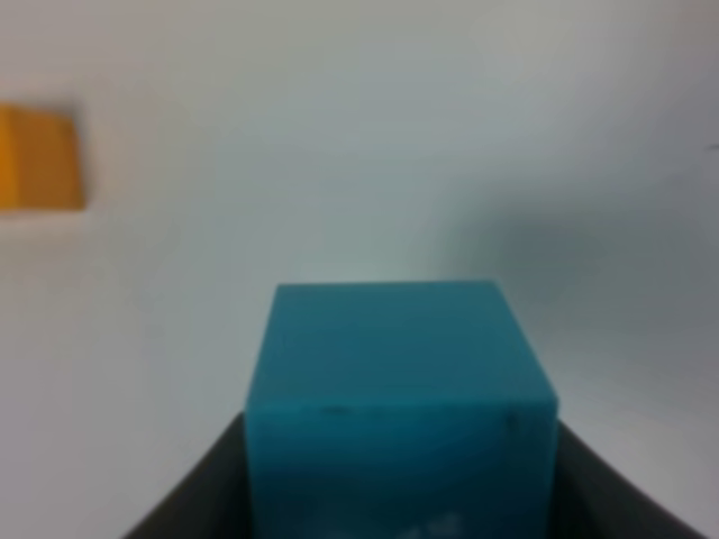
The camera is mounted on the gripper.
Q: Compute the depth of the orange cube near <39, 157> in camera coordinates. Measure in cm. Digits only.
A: 26.7
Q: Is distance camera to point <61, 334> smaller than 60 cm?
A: yes
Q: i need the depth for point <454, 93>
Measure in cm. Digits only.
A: 25.5
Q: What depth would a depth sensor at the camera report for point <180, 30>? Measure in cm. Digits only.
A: 27.8
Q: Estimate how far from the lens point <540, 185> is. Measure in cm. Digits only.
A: 24.8
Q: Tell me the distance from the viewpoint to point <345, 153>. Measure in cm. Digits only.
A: 26.3
